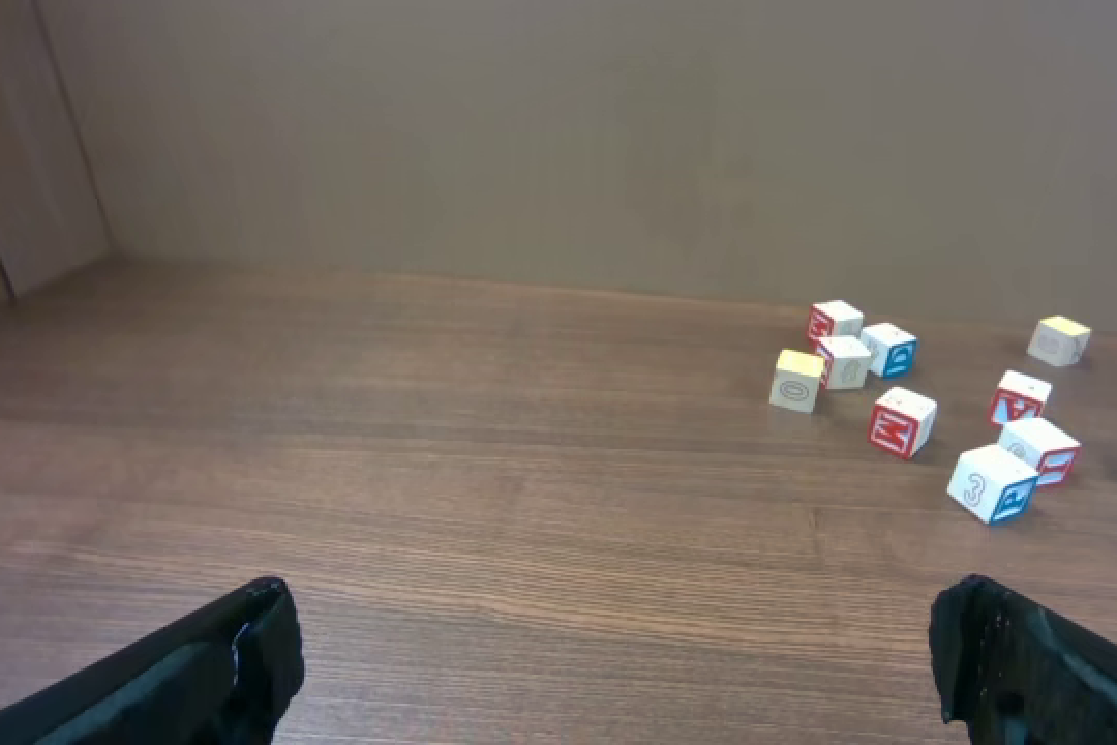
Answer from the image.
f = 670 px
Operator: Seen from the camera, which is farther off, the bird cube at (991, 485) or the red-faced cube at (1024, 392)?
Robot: red-faced cube
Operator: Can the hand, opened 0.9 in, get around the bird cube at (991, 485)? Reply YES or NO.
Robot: NO
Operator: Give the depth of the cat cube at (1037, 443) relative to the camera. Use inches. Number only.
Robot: 15
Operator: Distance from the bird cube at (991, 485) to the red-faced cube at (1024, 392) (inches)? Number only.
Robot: 5
